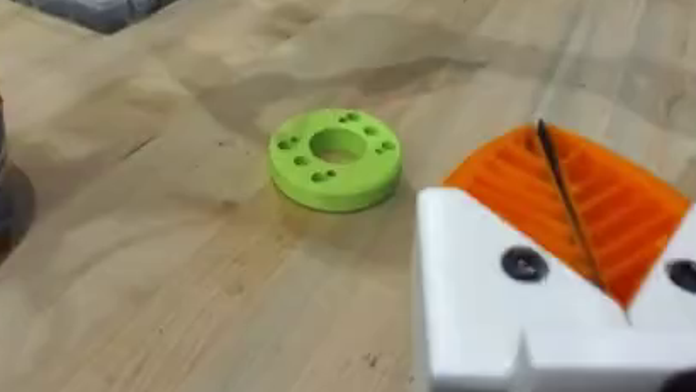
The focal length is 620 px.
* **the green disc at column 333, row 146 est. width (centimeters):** 9.3
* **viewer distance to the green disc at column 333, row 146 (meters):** 0.477
